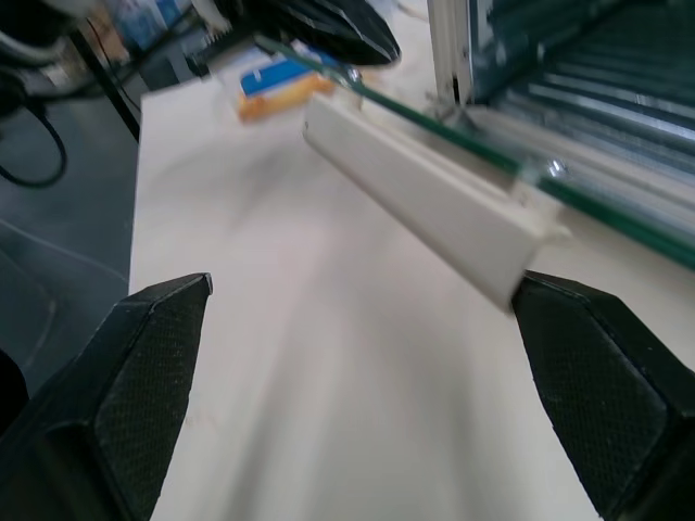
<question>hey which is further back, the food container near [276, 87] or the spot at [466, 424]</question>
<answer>The food container near [276, 87] is deeper.</answer>
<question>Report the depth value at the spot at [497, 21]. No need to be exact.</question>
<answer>The camera is 26 cm from the spot at [497, 21].</answer>
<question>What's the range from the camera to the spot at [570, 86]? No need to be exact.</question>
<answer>Maybe 26 cm.</answer>
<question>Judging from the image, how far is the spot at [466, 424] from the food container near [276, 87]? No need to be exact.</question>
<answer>Around 35 cm, point to point.</answer>
